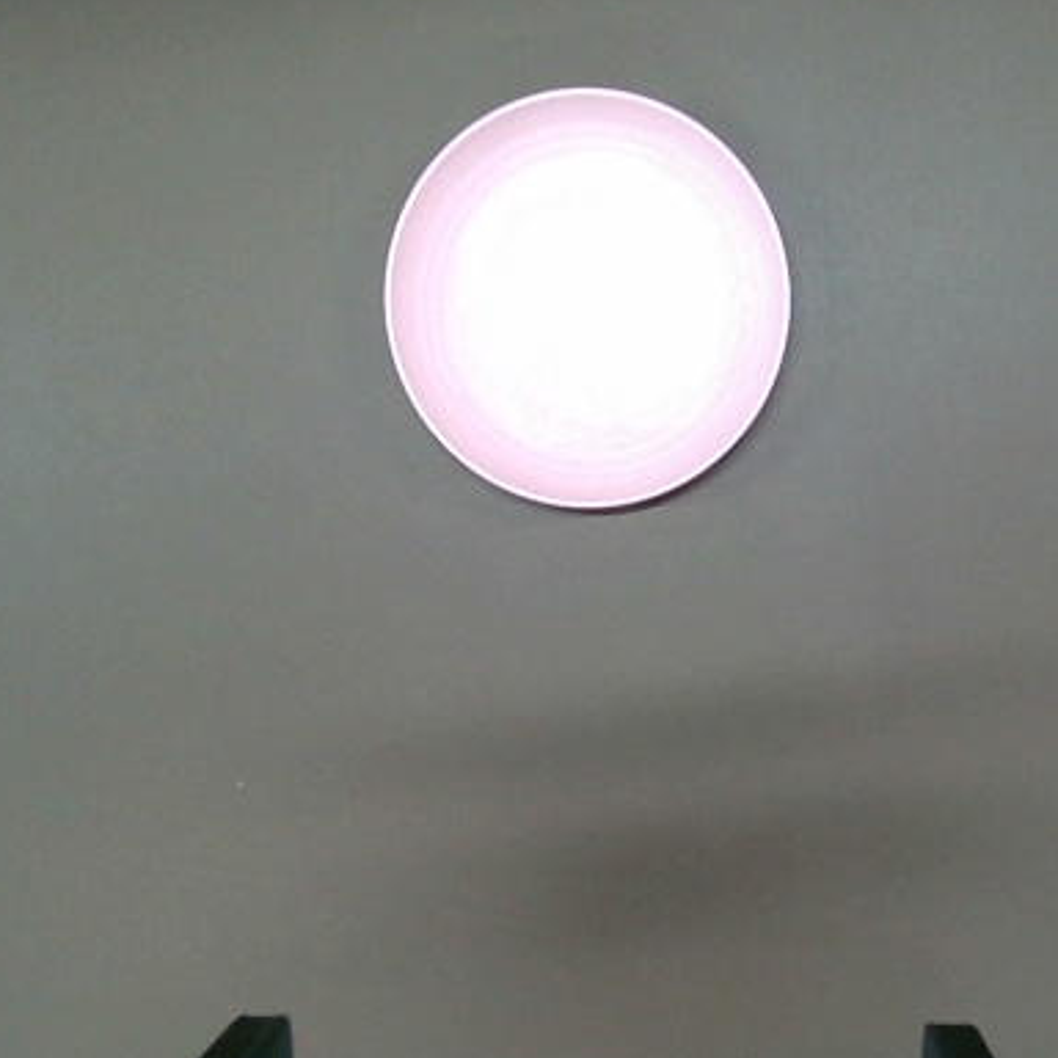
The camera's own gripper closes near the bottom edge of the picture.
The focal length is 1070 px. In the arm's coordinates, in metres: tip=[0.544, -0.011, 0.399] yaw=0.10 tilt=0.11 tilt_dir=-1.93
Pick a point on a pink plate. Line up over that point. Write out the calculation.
Pink plate: pixel (588, 257)
Spot straight below the gripper: (695, 617)
Offset right in the image ≈ -0.050 m
Offset up in the image ≈ 0.182 m
Image right, in the arm's axes = (cos(yaw), sin(yaw)) = (cos(0.10), sin(0.10)) = (0.995, 0.100)
Image up, in the arm's axes = (-sin(yaw), cos(yaw)) = (-0.100, 0.995)
Move = offset right × image right + offset up × image up = -0.050 × (0.995, 0.100) + 0.182 × (-0.100, 0.995) = (-0.068, 0.176) m
Goal = tip + move = (0.544, -0.011) + (-0.068, 0.176) = (0.476, 0.165) m
Length of the move = √((-0.068)² + 0.176²) = 0.189 m
Already lined up (within 0.02 m)? 0.189 ≥ 0.02, so no
